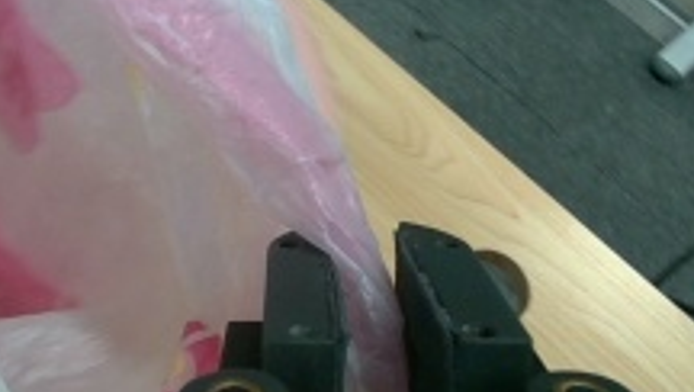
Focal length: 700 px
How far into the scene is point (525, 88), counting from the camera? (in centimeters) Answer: 139.5 cm
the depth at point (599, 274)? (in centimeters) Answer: 45.6 cm
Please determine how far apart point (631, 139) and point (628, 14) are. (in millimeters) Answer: 347 mm
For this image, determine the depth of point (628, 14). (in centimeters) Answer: 158.2 cm
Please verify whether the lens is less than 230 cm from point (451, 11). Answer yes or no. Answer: Yes
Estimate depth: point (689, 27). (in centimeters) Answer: 155.3 cm
